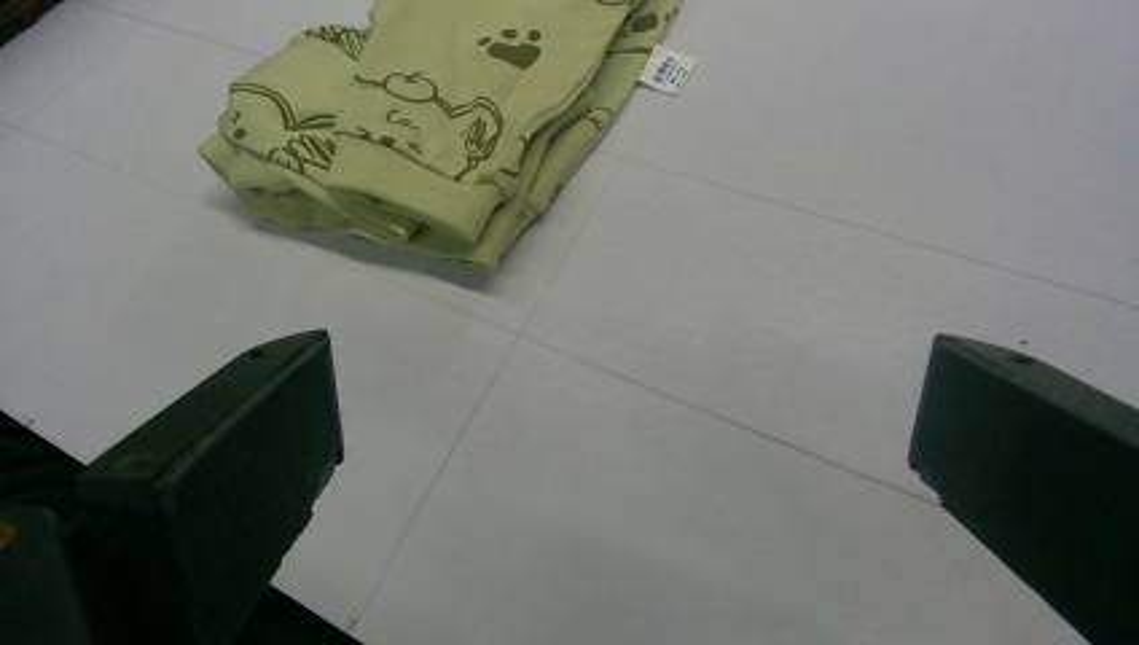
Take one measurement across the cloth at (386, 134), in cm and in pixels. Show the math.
True size ≈ 15.8 cm
Endpoints: (213, 134), (600, 134)
Size in the image = 600 - 213 = 387 px
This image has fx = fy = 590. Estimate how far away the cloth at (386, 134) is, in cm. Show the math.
Distance = focal length · true size / size in the image = 590 · 15.8 / 387 = 24.1 cm
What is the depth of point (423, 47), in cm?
25.6
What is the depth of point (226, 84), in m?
0.301
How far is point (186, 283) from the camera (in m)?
0.242
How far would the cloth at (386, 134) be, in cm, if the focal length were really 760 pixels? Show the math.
Distance = focal length · true size / size in the image = 760 · 15.8 / 387 = 31.0 cm
